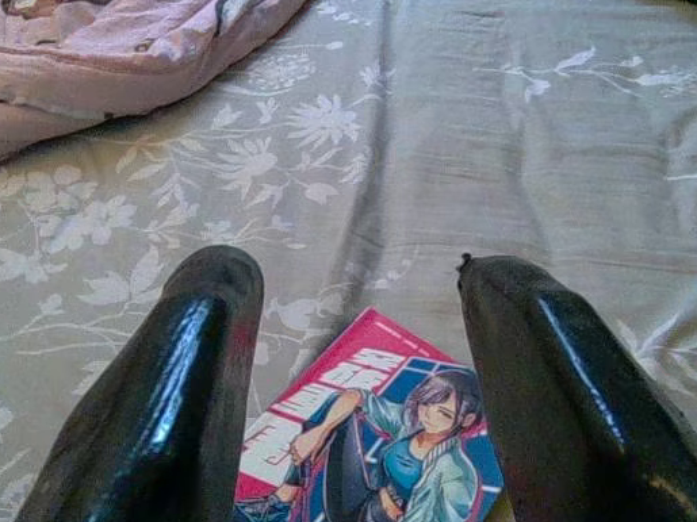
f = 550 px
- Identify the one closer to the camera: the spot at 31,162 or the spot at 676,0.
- the spot at 31,162
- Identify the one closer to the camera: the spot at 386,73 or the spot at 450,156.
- the spot at 450,156
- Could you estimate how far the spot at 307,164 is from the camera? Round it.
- around 44 cm
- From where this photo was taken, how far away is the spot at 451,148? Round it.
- around 45 cm
